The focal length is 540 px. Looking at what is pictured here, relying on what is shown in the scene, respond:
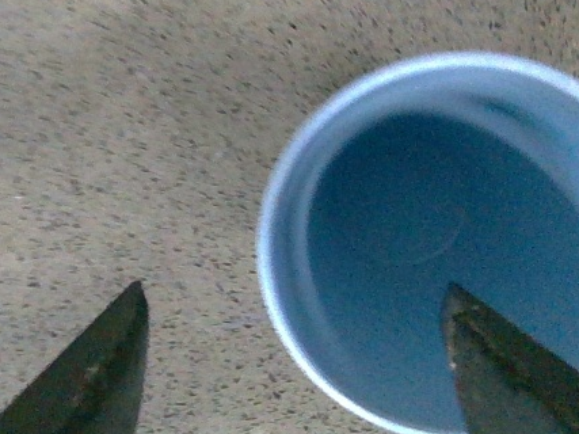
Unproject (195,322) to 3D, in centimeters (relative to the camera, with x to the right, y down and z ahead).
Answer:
(-3.9, 4.3, 22.3)

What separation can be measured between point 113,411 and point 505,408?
59 mm

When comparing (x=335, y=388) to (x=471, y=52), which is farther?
(x=471, y=52)

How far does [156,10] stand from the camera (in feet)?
0.679

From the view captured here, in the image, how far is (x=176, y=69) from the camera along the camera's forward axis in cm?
21.0

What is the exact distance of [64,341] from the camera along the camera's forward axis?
226 millimetres

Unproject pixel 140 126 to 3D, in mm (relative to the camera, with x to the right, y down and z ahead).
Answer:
(-60, -37, 213)

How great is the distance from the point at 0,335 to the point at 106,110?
0.356 feet

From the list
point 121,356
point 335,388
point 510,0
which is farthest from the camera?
point 510,0

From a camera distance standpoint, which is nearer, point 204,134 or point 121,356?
point 121,356

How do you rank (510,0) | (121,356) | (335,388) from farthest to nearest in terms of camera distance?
(510,0) → (335,388) → (121,356)

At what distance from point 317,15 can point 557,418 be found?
0.558ft

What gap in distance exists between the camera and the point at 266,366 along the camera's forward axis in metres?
0.225

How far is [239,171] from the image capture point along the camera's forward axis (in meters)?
0.215

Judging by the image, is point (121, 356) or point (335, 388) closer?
point (121, 356)

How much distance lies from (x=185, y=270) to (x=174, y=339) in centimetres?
3.0

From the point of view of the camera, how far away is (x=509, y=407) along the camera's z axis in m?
0.084

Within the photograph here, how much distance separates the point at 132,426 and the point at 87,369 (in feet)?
0.093

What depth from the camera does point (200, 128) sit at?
213mm

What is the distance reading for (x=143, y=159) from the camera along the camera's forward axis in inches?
8.45

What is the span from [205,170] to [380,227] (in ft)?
0.237

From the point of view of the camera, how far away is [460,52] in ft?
0.686

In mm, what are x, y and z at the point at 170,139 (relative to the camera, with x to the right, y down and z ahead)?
(-48, -31, 214)
